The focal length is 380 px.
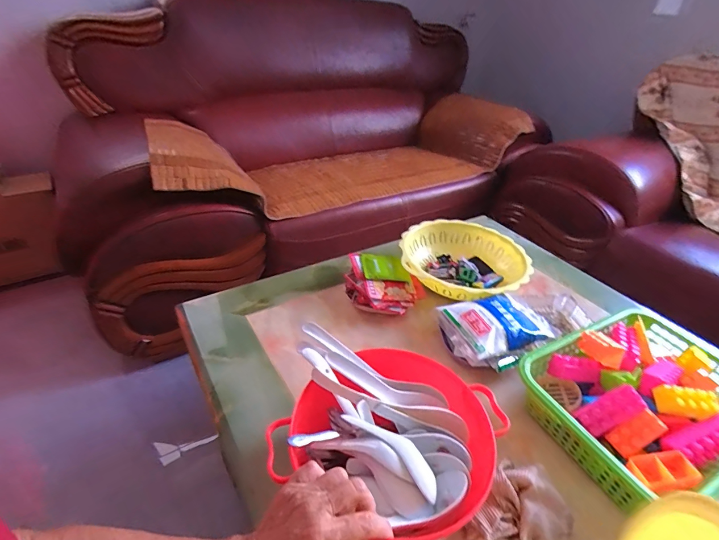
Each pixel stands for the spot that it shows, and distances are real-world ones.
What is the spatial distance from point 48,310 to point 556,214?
1820 millimetres

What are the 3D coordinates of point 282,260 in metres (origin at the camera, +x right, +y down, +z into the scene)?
(-0.232, -0.029, 1.151)

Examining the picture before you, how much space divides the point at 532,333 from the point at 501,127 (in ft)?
3.932

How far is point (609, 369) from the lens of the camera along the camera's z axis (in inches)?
20.01

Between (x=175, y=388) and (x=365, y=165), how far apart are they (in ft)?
3.397

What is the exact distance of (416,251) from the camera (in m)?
0.802

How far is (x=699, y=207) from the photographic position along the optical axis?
1250mm

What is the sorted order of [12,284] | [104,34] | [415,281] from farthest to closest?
1. [12,284]
2. [104,34]
3. [415,281]

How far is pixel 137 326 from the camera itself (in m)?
1.025

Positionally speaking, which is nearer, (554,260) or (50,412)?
(554,260)

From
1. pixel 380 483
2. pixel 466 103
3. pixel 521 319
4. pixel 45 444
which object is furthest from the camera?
pixel 466 103

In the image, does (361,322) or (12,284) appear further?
(12,284)

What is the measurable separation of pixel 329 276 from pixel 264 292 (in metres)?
0.133

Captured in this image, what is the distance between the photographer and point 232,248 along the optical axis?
107.3 centimetres

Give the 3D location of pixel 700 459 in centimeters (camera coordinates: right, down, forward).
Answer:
(38.3, 21.3, 42.9)

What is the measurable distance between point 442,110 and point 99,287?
4.997 feet

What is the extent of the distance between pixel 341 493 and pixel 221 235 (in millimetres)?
858

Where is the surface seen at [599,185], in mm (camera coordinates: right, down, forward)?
(795, -278, 1265)

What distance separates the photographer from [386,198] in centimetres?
129.8

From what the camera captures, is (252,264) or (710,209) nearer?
(252,264)

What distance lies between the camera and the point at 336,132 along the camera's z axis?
1658 millimetres

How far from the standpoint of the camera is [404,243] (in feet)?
2.583

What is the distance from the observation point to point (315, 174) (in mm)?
1365
